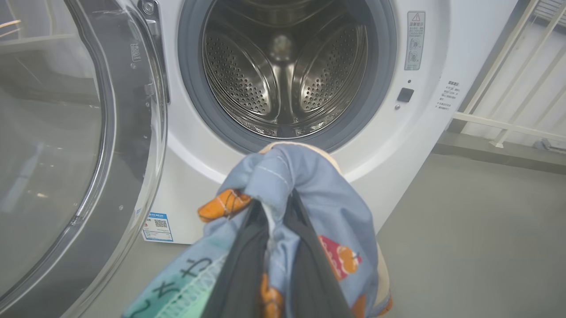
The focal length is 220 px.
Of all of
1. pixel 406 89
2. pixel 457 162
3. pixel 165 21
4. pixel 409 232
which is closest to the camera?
pixel 165 21

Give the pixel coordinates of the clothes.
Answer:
(310, 176)

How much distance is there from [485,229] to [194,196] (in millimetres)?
1014

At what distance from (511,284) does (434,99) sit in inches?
27.01

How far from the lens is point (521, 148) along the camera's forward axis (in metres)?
1.33

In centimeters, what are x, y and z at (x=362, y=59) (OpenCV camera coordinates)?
(13.0, -15.5, 35.1)

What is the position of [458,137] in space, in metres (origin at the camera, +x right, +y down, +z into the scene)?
(1.129, -0.115, 1.373)

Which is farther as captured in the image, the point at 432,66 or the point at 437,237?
the point at 437,237

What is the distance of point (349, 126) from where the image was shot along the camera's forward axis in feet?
1.28

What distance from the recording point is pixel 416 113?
0.37 metres

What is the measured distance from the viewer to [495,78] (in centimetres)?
114.2

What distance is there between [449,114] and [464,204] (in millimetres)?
767

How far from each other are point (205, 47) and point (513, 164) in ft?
5.92

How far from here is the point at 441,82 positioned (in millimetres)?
333

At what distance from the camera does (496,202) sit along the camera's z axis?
94.7 centimetres

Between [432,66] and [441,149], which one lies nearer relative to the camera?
[432,66]

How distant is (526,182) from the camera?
1.17 m

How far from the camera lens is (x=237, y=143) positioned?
402 millimetres
